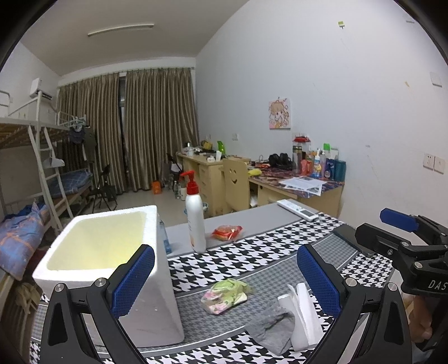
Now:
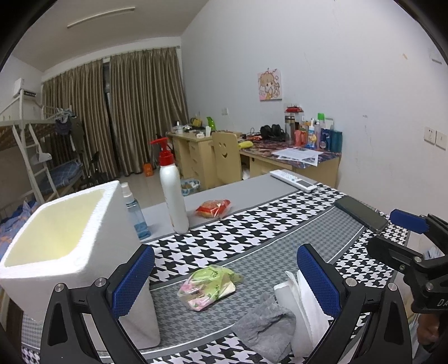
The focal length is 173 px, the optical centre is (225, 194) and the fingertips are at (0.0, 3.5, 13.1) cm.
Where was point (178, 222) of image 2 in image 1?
[199, 243]
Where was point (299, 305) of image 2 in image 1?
[298, 311]
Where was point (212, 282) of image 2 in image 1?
[230, 291]
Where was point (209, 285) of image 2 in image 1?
[226, 293]
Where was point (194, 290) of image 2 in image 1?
[215, 297]
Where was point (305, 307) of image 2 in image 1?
[303, 313]
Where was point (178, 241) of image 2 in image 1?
[197, 259]
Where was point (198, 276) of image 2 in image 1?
[218, 286]
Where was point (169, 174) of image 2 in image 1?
[194, 202]
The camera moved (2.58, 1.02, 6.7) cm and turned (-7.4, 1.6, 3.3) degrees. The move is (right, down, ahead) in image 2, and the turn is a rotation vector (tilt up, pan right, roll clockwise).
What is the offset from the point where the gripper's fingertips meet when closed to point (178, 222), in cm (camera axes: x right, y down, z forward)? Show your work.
In image 1: (199, 243)
Lens distortion: small
With the camera's turn undone = (199, 243) rotated by (7.4, -1.6, -3.3) degrees = (197, 221)
Disparity in x = 197 - 178 = 19 px
Pixels from centre = 197 - 225 = -28 px
Depth = (focal length × move right - pixels from centre × move ahead) / disparity = (173 × 2.58 - (-28) × 6.7) / 19 = (446.34 - (-187.6)) / 19 = 633.94 / 19 = 33.4 cm
Right of the camera ≈ -9.3 cm
Down from the camera ≈ 5.5 cm
From the fingertips = (right, down, depth) - fingertips = (-9.3, 5.5, 33.4) - (0.0, 3.5, 13.1) = (-9.3, 2.0, 20.3) cm
Would the fingertips close on that exact spot? no
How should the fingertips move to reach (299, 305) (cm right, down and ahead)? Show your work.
In image 1: (298, 311)
Lens distortion: too large to triangulate
Depth by eye ≈ 17.1 cm
Right of the camera ≈ 9.4 cm
Down from the camera ≈ 13.9 cm
From the fingertips = (right, down, depth) - fingertips = (9.4, 13.9, 17.1) - (0.0, 3.5, 13.1) = (9.4, 10.4, 4.0) cm
Would the fingertips close on that exact spot? no
